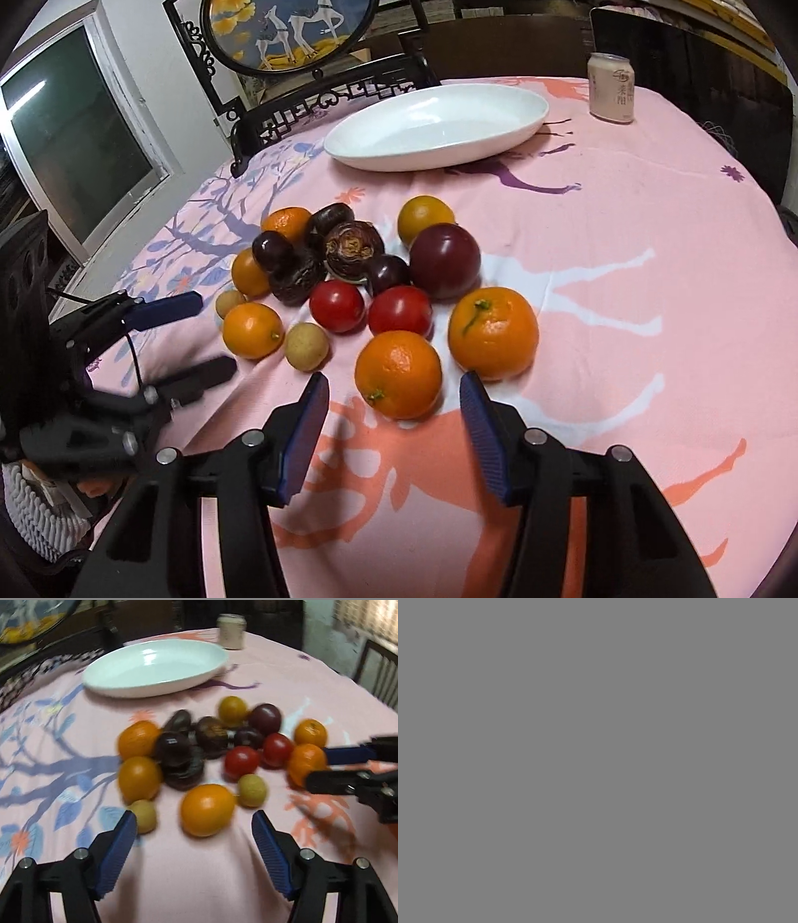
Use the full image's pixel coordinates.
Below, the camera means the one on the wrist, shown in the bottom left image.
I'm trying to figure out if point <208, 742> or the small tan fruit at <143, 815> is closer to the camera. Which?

the small tan fruit at <143, 815>

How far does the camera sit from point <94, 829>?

approximately 144 mm

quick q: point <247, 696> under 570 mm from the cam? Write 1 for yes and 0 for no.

1

